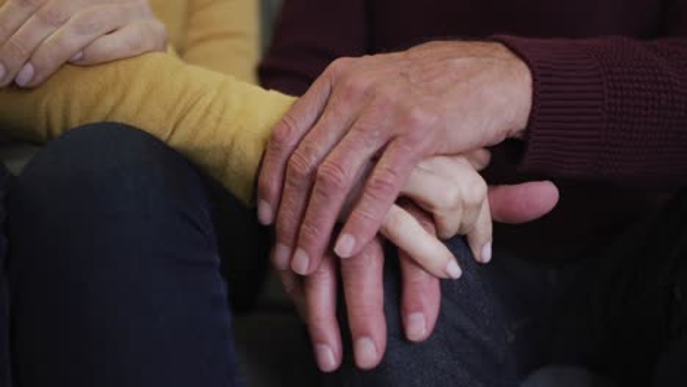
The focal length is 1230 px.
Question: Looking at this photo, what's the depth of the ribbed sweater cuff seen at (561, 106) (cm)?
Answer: Approx. 85.2 centimeters.

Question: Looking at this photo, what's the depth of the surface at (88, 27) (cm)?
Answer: Approx. 89.8 centimeters.

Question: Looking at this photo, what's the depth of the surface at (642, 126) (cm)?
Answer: Approx. 86.0 centimeters.

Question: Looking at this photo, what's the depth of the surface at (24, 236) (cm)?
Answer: Approx. 77.7 centimeters.

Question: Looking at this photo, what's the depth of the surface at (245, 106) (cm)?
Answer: Approx. 87.0 centimeters.

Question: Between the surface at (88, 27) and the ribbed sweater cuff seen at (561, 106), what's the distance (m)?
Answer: Approx. 0.347 meters.

